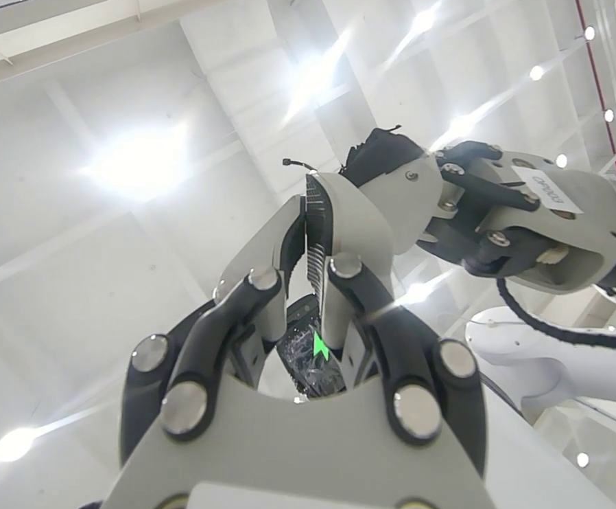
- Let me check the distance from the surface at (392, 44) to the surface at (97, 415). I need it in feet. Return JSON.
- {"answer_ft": 13.4}
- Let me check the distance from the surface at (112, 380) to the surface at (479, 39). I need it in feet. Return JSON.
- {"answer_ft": 16.0}
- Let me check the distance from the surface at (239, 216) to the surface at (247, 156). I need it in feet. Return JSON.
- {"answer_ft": 1.7}
